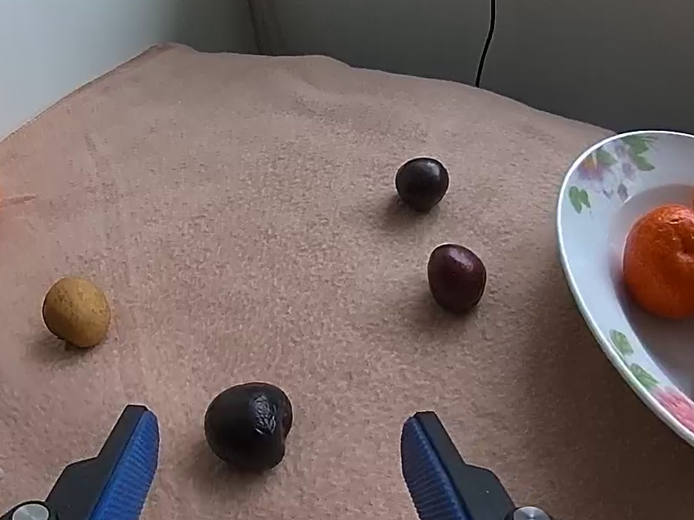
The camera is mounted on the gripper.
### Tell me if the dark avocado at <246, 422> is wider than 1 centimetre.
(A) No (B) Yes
B

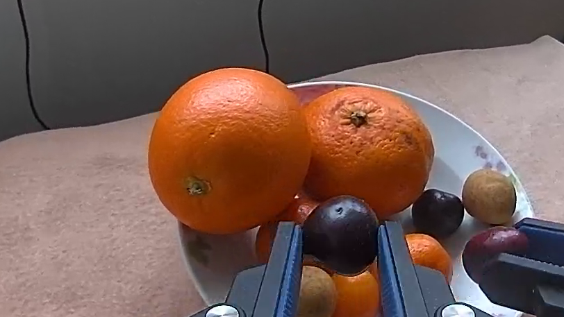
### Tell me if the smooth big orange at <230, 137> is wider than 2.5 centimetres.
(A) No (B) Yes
B

